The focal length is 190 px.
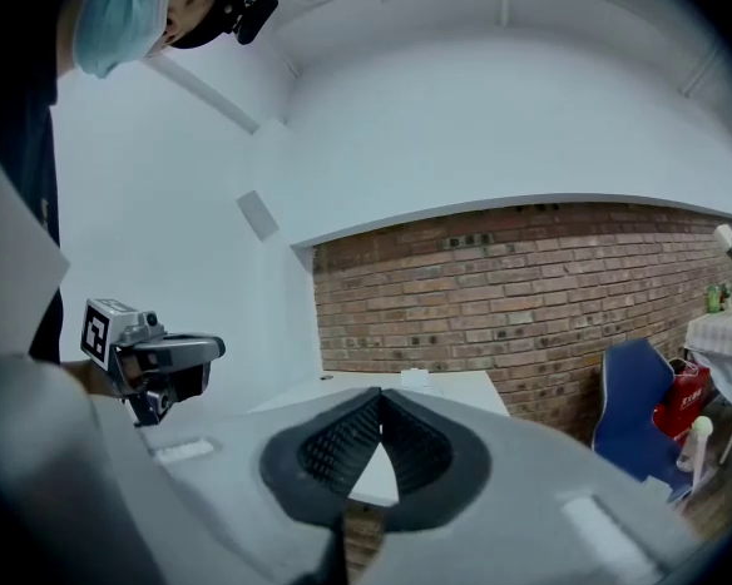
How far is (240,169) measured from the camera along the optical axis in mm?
728

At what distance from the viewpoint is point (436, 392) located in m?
0.600

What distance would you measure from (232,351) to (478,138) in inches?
51.31

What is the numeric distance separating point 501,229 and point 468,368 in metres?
0.624

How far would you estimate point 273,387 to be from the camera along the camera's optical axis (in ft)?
2.400

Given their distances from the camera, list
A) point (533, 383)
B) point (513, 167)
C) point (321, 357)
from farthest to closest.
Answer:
point (321, 357)
point (533, 383)
point (513, 167)

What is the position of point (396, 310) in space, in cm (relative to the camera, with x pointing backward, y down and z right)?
(-85.0, 8.0, 14.0)

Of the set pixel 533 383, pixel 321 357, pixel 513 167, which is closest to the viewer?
pixel 513 167

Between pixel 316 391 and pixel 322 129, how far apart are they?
1340 millimetres

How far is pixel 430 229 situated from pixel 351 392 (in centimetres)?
84.1

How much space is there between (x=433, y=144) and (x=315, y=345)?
1.112m

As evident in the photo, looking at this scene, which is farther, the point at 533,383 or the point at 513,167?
the point at 533,383

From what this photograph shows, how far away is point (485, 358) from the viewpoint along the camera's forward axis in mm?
689

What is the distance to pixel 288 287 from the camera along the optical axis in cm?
89.5

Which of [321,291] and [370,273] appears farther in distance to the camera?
[321,291]

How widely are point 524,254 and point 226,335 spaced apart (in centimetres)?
123.8

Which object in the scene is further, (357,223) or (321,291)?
(321,291)

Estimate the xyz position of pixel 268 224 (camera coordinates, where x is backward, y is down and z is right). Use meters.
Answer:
(-0.850, -0.330, -0.474)

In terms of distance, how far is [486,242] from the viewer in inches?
27.97

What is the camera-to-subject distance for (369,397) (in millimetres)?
95

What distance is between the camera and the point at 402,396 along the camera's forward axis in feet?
0.303

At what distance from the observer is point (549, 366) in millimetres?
571

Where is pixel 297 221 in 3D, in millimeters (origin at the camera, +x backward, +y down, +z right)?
(-893, -356, -342)
